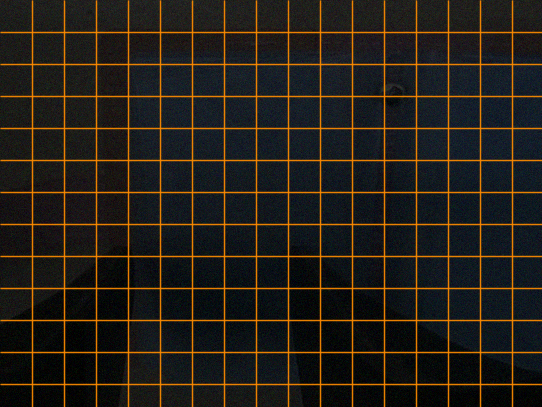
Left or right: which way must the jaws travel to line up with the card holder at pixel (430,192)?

right

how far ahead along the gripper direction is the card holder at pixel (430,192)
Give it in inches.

0.3 inches

